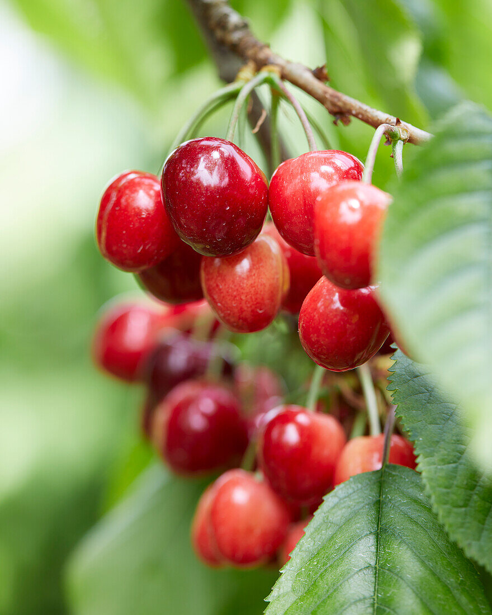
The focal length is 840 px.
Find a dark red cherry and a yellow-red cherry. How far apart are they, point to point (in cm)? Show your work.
Dark red cherry: at (214, 195), depth: about 16.4 cm
Yellow-red cherry: at (340, 325), depth: about 16.0 cm
Gap across the image: about 3.5 cm
Depth gap = 16.4 - 16.0 = 0.4 cm
Straight-line distance = sqrt(gap across the image^2 + depth gap^2) = sqrt(3.5^2 + 0.4^2) = 3.5 cm
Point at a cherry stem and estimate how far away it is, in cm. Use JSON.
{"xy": [204, 110], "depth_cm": 19.5}
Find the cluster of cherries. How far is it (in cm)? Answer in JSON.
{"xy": [244, 297], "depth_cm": 17.6}
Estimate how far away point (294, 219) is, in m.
0.165
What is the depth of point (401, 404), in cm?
17.0
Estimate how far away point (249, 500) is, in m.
0.213
